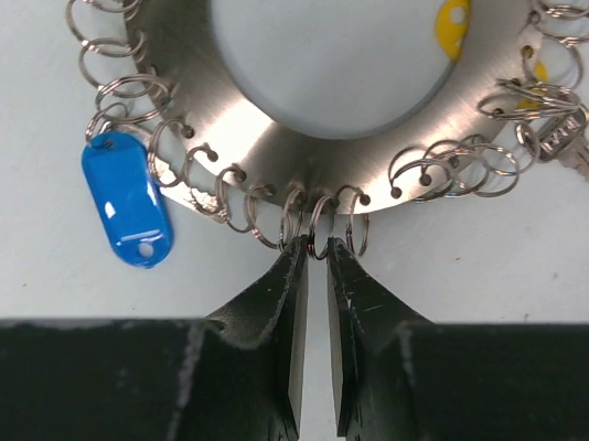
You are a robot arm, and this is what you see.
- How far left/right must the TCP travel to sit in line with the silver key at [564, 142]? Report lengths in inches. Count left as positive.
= -3.7
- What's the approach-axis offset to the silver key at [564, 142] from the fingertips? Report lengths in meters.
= 0.039
